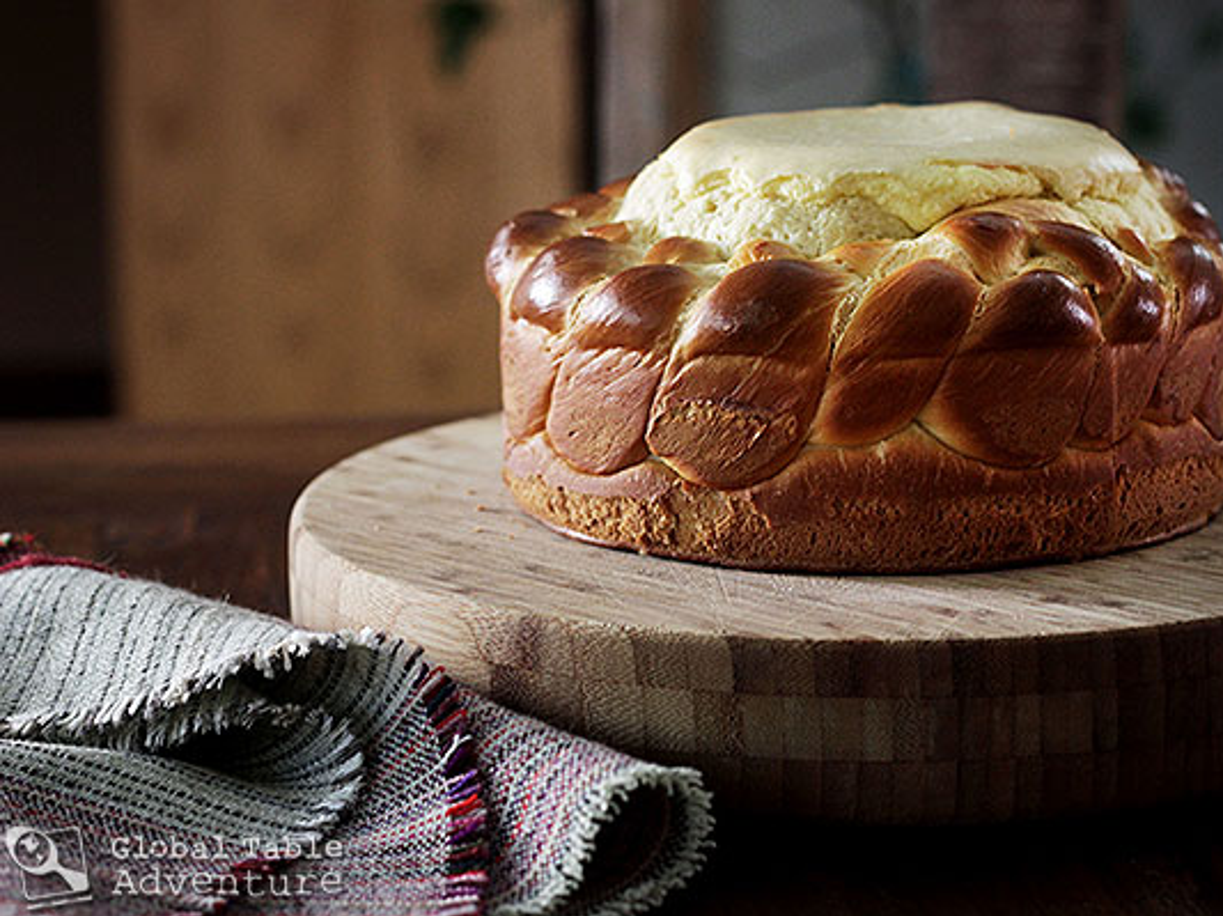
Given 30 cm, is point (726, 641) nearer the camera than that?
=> No.
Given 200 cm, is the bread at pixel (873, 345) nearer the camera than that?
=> Yes.
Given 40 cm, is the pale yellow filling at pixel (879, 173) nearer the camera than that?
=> No.
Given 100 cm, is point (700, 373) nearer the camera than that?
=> Yes.
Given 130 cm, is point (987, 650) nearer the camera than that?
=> Yes.
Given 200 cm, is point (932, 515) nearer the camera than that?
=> Yes.
